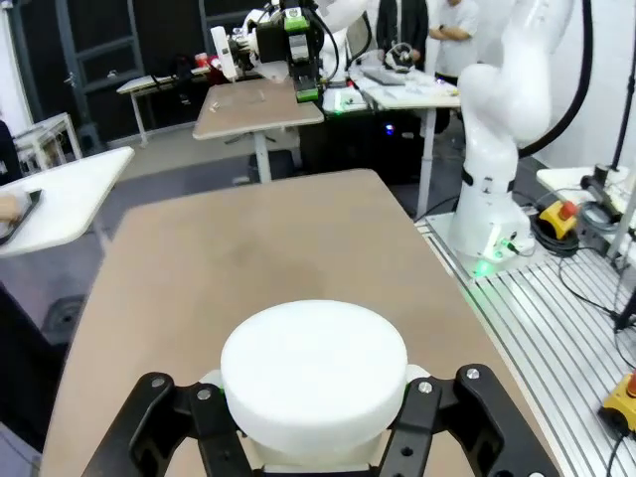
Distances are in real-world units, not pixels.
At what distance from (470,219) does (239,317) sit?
0.51 meters

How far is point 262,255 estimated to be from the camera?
1.934 ft

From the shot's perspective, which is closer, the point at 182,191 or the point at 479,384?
the point at 479,384

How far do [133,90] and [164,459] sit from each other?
4114mm

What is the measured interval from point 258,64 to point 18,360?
82.3cm

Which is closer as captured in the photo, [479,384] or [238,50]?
[479,384]

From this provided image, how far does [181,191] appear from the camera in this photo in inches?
102.15

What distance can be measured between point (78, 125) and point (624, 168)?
529.1cm

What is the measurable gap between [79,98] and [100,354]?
4627 mm

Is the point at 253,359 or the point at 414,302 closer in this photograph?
the point at 253,359

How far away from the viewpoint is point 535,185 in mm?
2293

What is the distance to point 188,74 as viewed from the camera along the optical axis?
10.396ft

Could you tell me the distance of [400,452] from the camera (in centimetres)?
7.9

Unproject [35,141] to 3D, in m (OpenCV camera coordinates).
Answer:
(-2.496, -0.916, 2.404)

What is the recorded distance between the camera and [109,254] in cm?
62.5

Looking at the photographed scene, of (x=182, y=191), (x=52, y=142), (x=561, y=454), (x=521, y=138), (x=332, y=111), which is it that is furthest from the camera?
(x=52, y=142)

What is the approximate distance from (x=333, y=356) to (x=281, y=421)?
0.02m

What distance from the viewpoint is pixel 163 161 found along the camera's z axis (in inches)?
124.14

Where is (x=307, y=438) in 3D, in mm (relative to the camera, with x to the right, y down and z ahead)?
(-2, 47, 80)

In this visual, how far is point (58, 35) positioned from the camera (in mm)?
3059

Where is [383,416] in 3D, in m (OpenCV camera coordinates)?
(0.017, 0.044, 0.084)

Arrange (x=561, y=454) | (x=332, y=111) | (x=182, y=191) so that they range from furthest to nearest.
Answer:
(x=182, y=191), (x=332, y=111), (x=561, y=454)

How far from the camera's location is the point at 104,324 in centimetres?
48.0
